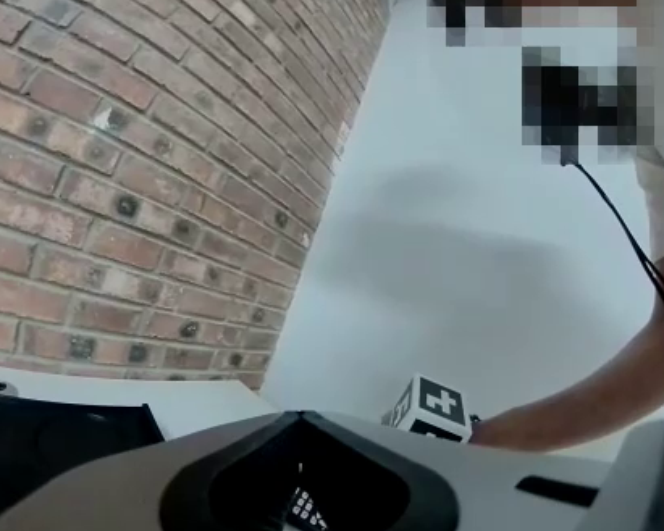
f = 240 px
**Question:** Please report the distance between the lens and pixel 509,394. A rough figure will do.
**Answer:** 38 cm.

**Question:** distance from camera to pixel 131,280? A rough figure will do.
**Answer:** 32 cm.

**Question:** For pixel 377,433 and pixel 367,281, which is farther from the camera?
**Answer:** Pixel 367,281.

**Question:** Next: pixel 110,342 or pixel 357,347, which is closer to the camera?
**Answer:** Pixel 110,342.

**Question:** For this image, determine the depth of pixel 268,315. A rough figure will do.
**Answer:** 59 cm.

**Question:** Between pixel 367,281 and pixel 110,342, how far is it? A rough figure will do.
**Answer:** 53 cm.

